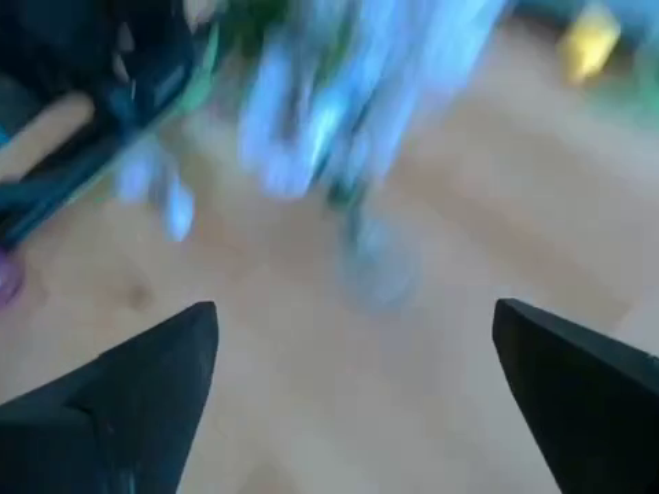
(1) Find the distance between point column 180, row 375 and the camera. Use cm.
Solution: Somewhere near 8.2 cm.
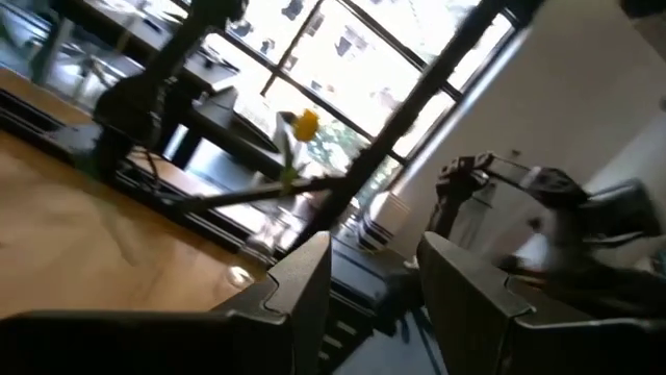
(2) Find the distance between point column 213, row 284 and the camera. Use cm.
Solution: Somewhere near 53.3 cm.
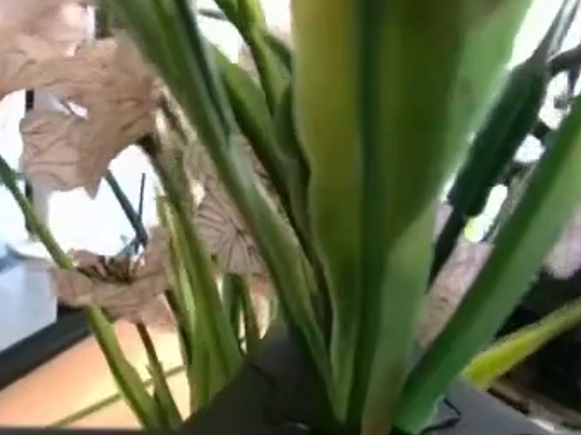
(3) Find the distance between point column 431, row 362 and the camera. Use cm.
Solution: Somewhere near 7.4 cm.
